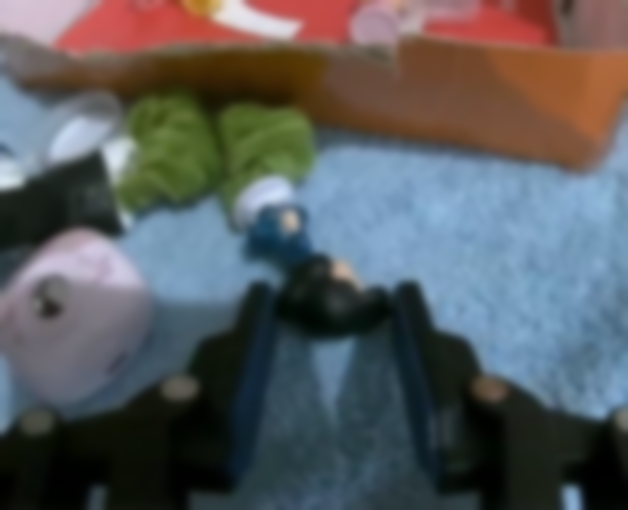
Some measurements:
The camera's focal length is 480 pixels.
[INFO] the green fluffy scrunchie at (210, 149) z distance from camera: 5.9 inches.
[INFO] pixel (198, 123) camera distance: 6.0 inches.
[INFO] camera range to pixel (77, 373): 4.6 inches.
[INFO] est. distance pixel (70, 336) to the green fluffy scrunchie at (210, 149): 2.9 inches.
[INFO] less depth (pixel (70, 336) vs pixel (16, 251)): Pixel (70, 336).
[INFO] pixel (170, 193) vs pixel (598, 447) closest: Pixel (598, 447).
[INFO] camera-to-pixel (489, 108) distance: 5.2 inches.
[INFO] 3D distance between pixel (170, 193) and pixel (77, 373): 2.4 inches.
